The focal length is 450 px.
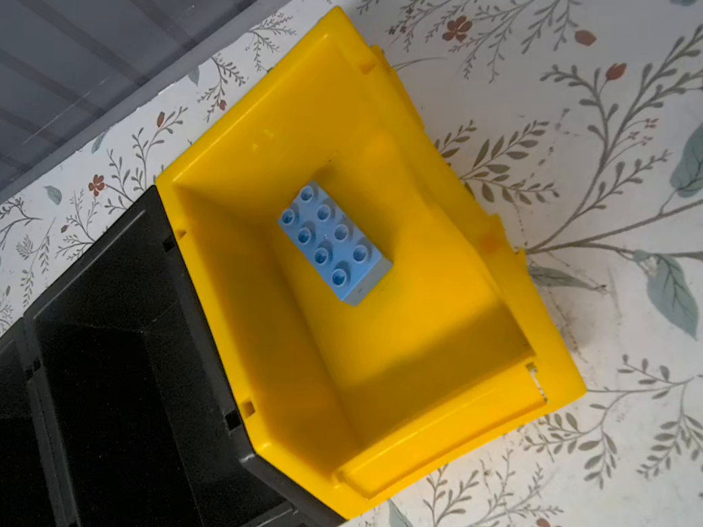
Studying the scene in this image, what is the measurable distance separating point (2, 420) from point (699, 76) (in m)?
0.46

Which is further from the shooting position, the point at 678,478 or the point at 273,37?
the point at 273,37

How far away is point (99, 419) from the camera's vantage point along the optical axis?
0.25 m

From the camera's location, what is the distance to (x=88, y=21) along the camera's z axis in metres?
0.35

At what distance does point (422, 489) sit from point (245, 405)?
10.4 cm

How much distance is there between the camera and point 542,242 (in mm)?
226

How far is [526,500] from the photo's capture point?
0.674 feet

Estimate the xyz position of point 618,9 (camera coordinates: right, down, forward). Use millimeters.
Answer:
(128, -113, 234)

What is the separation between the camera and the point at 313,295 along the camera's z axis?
0.882 feet

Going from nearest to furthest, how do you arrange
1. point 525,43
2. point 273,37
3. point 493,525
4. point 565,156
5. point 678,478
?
point 678,478 → point 493,525 → point 565,156 → point 525,43 → point 273,37

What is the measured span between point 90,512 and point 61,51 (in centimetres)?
32.4

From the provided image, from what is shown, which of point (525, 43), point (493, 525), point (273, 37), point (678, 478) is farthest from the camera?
point (273, 37)

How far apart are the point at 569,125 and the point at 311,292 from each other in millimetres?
157

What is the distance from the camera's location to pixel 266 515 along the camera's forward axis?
0.685 feet

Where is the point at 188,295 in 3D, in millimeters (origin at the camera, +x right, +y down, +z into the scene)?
(-76, 15, 209)

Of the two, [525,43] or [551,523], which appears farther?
[525,43]

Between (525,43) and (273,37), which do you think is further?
(273,37)

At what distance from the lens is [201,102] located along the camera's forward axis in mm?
345

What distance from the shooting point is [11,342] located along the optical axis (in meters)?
0.27

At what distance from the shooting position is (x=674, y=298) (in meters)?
0.20

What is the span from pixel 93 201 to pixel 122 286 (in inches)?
5.67

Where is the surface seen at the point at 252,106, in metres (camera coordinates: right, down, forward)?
(-0.047, -0.067, 0.217)

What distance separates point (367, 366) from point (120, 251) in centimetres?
14.8
